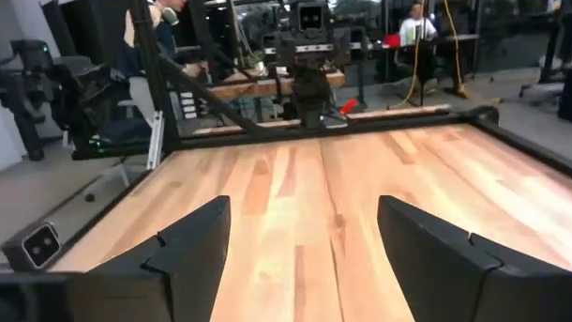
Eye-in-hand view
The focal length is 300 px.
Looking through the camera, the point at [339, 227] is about 0.407 metres away.
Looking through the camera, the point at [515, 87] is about 4.025 metres away.
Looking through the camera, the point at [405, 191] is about 0.471 metres away.
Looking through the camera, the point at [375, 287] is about 0.304 metres away.
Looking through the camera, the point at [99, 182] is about 2.789 metres away.
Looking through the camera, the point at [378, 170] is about 0.550 metres away.
